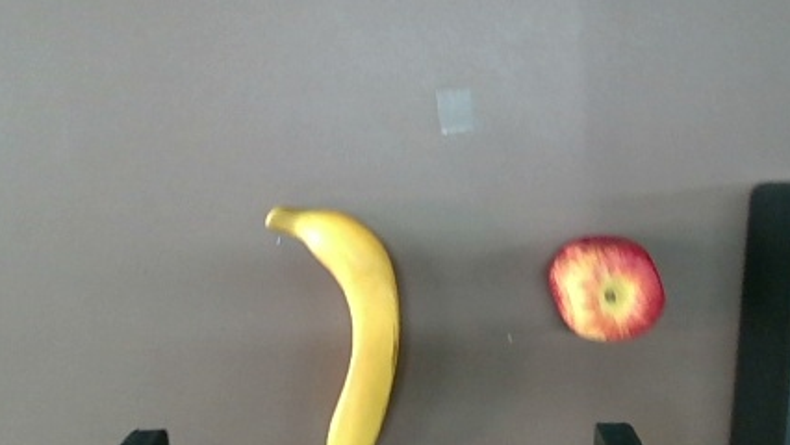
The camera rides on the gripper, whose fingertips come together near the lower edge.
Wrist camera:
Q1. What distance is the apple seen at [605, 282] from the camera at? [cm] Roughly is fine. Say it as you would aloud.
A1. Forty-six centimetres.

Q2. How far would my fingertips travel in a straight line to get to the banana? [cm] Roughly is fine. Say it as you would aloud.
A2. Thirty-three centimetres.

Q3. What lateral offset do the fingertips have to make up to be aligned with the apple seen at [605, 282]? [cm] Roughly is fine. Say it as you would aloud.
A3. Twelve centimetres right.

